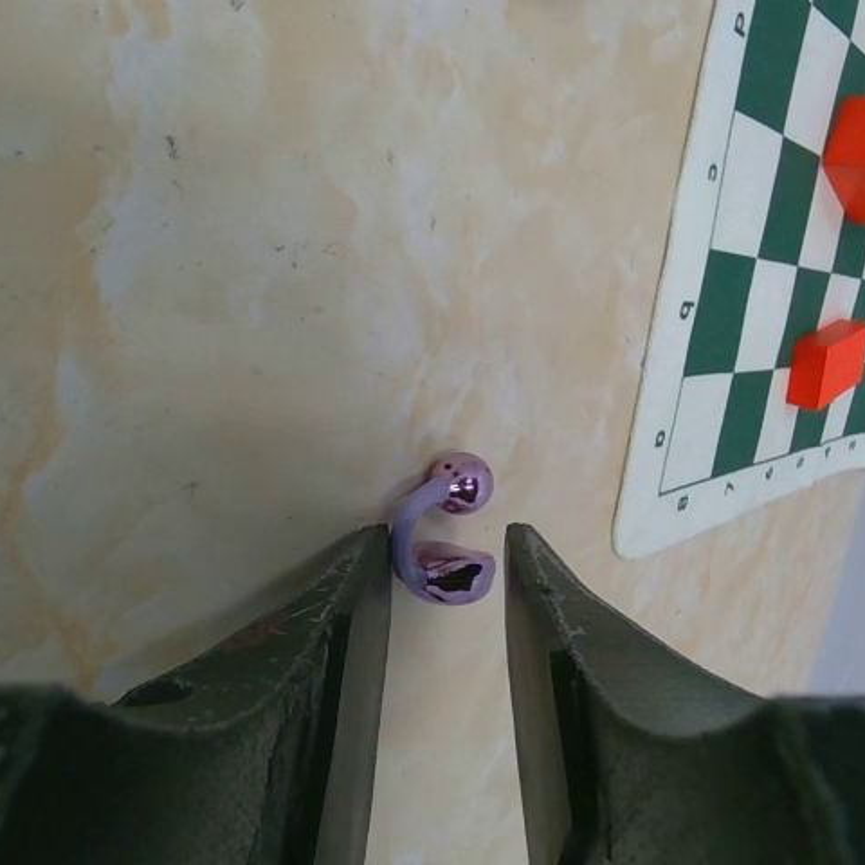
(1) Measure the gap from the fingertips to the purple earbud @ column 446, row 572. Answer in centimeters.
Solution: 0.8 centimeters
